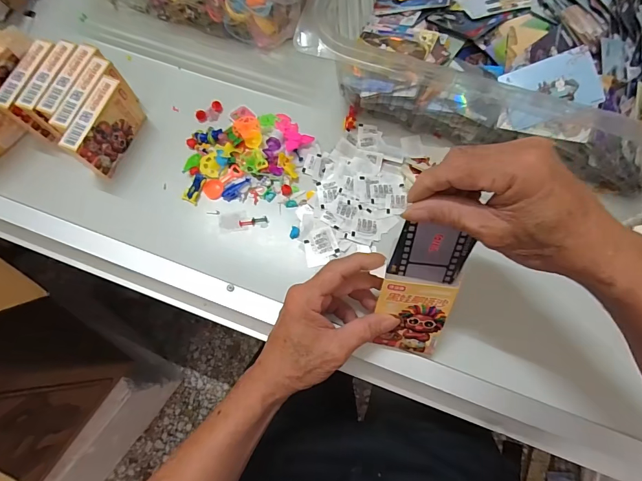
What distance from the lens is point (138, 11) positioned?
52.4 centimetres

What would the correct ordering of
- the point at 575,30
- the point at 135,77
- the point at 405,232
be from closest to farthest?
the point at 405,232, the point at 575,30, the point at 135,77

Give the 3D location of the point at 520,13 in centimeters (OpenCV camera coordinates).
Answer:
(23.3, -26.6, 43.0)

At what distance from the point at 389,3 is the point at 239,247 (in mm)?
346

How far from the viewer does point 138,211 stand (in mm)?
439

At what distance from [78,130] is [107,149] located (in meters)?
0.04

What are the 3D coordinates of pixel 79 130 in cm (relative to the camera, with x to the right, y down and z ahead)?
(-24.9, -11.3, 39.0)

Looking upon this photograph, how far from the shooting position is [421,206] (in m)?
0.27

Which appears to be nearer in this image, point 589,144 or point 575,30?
point 589,144

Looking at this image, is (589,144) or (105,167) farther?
(105,167)

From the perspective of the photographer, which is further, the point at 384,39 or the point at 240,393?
the point at 384,39

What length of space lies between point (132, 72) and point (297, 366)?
418 mm

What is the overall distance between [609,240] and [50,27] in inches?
25.97

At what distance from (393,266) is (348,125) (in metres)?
0.20

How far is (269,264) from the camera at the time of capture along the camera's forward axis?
421 millimetres

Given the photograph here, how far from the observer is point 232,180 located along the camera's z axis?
1.436 feet

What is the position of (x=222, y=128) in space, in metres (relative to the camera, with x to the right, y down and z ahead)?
(-0.119, -0.136, 0.457)

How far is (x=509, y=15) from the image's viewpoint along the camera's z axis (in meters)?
0.43

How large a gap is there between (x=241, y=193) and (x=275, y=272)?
0.332ft

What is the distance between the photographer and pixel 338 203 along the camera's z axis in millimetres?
423

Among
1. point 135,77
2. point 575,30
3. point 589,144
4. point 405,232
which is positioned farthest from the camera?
point 135,77

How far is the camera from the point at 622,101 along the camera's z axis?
0.38 metres

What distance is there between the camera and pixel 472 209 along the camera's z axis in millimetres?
249
